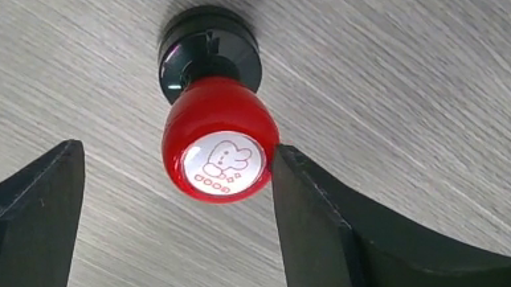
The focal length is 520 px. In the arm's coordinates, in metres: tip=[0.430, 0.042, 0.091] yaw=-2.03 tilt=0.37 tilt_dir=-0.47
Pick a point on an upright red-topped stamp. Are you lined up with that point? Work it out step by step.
Upright red-topped stamp: at (217, 134)
Where the gripper would land: (176, 142)
Offset right in the image: about 0.011 m
Offset up in the image: about 0.004 m
Image right, in the arm's axes = (cos(yaw), sin(yaw)) = (cos(-2.03), sin(-2.03)) = (-0.443, -0.896)
Image up, in the arm's axes = (-sin(yaw), cos(yaw)) = (0.896, -0.443)
Move = offset right * image right + offset up * image up = 0.011 * (-0.443, -0.896) + 0.004 * (0.896, -0.443) = (-0.001, -0.012) m
Target = tip + move = (0.430, 0.042) + (-0.001, -0.012) = (0.429, 0.030) m
Length of the move = sqrt((-0.001)^2 + (-0.012)^2) = 0.012 m
Lined up (within 0.02 m)? 0.012 < 0.02, so yes
